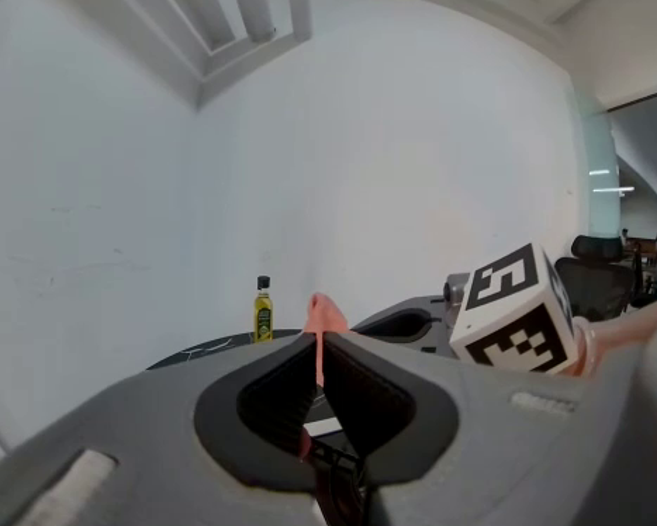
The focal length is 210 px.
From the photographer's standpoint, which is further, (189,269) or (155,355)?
(189,269)

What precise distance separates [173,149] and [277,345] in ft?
3.311

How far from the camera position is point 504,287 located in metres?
0.113

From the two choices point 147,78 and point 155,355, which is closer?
point 147,78

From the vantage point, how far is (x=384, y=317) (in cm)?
22.9

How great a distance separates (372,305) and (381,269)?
0.594 feet

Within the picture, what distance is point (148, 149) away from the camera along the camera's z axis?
1.829 feet

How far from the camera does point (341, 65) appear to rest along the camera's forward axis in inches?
29.95

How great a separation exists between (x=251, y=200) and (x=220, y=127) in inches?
15.55

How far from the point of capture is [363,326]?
22.9cm

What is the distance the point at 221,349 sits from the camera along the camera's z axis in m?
0.551

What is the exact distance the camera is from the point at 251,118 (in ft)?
2.625

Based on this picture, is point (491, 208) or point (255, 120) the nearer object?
point (255, 120)

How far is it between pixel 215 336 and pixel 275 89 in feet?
4.128

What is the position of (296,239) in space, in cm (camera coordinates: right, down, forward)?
(-14.3, -10.1, 92.7)

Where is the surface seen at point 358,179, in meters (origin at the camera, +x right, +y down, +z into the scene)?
(0.133, -0.367, 0.884)

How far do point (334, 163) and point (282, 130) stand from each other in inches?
11.24

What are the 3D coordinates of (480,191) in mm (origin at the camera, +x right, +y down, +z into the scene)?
(788, -342, 923)

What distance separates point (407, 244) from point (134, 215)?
3.634ft

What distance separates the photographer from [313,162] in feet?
2.819

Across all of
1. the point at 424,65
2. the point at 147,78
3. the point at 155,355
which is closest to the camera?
the point at 147,78

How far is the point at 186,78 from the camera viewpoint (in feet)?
2.038

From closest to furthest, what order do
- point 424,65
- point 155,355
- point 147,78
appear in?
point 147,78 → point 155,355 → point 424,65
